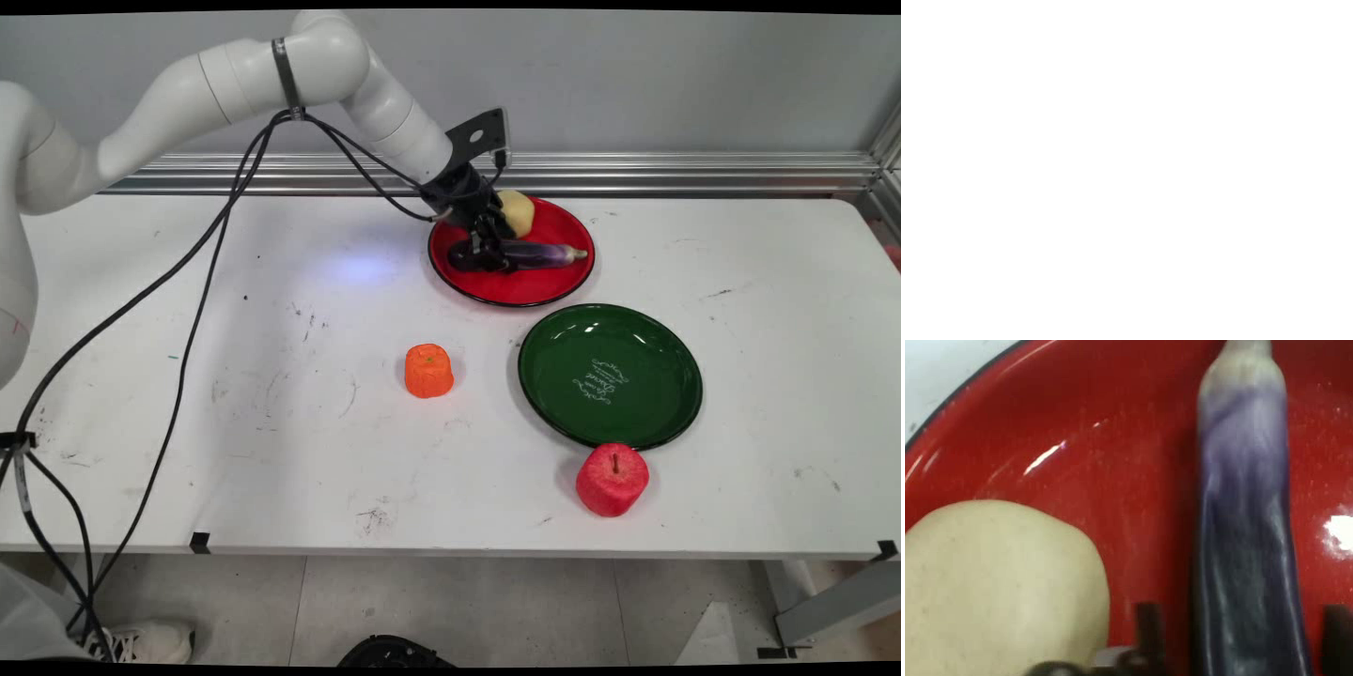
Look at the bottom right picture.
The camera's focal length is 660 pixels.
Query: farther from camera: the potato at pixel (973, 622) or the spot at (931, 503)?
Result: That's the spot at (931, 503).
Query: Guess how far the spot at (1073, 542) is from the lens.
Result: That's 21.1 cm.
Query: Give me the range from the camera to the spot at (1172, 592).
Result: About 23.0 cm.
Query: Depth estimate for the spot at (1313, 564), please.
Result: The depth is 22.6 cm.
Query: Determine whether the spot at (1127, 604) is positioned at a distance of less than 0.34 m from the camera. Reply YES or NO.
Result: YES
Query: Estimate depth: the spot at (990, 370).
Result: It's 22.7 cm away.
